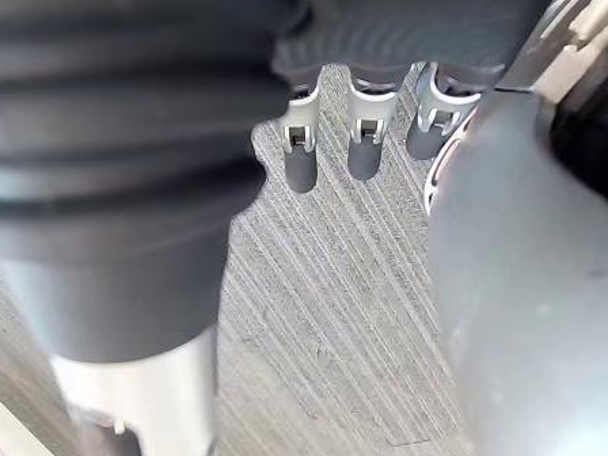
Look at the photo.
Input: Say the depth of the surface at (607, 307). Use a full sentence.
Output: The distance from the camera to the surface at (607, 307) is 4.1 inches.
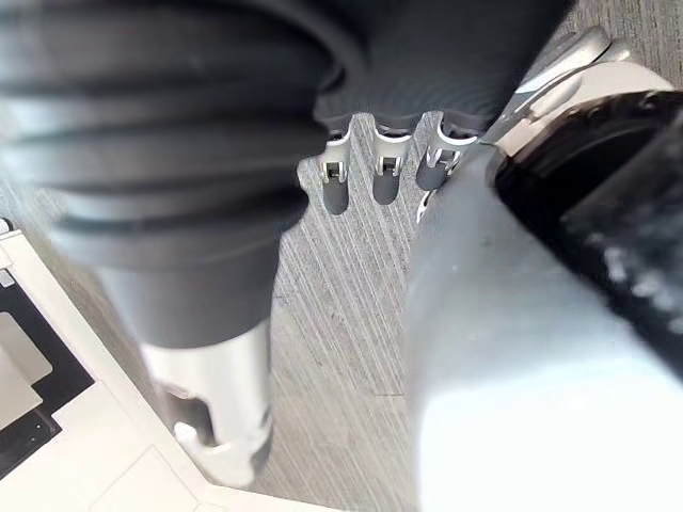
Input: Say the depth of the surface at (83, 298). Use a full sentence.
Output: The distance from the camera to the surface at (83, 298) is 49.6 inches.
